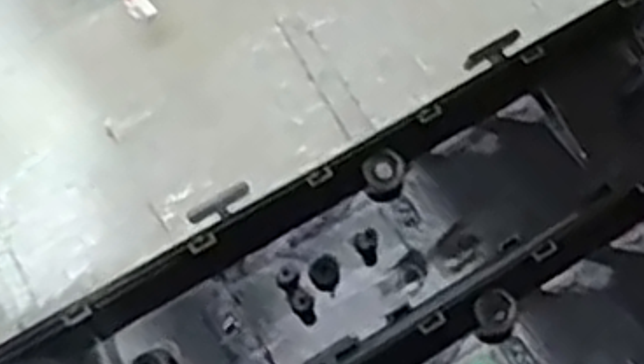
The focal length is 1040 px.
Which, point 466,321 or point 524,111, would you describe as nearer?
point 466,321

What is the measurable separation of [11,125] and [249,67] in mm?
76

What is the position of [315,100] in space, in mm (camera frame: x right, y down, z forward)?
(-2, -26, 338)

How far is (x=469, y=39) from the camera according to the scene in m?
0.340

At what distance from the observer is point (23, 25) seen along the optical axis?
1.181ft

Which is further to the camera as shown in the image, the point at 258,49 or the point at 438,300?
the point at 258,49

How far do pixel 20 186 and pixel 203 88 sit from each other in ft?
0.206

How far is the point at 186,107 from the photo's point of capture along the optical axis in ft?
1.121

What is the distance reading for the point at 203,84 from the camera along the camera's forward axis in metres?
0.344

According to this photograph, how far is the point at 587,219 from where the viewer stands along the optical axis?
0.948 feet

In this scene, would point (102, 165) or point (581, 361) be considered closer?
point (581, 361)

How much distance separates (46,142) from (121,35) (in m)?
0.042

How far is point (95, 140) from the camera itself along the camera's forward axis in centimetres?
34.2

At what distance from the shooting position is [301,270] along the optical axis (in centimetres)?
31.5

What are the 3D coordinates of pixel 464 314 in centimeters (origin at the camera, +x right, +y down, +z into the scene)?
(4.0, 3.7, 29.3)

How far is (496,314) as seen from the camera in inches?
11.59

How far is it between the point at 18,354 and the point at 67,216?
48mm

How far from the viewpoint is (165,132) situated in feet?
1.115

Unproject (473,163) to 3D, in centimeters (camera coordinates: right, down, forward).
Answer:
(4.7, -0.6, 32.2)
